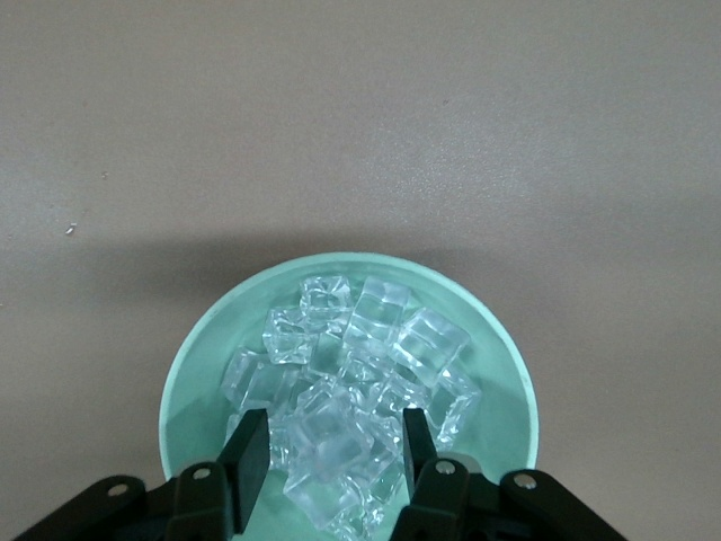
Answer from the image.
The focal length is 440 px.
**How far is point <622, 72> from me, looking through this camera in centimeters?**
18.6 cm

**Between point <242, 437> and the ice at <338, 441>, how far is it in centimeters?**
5.1 cm

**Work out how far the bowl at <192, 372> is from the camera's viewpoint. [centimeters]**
16.3 cm

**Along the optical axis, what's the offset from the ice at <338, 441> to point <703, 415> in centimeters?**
3.0 cm

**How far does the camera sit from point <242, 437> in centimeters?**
13.5 cm

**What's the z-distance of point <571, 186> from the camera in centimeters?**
19.2 cm

